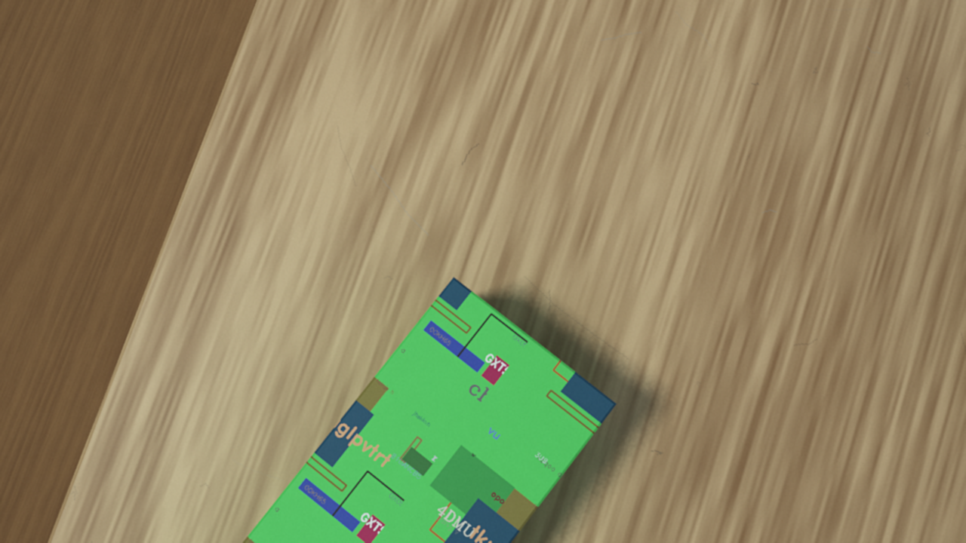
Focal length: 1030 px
1. What distance separates the spot at (610, 125) from the camera? Reply in plain English.
The estimated depth of the spot at (610, 125) from the camera is 44.4 cm.
2. Which one's nearer, the spot at (758, 121) or the spot at (16, 56)? Reply in plain English.
Between the spot at (16, 56) and the spot at (758, 121), the nearer to the camera turns out to be the spot at (758, 121).
3. In this image, is the spot at (491, 391) over 90 cm away from the camera? Reply YES or NO.
NO
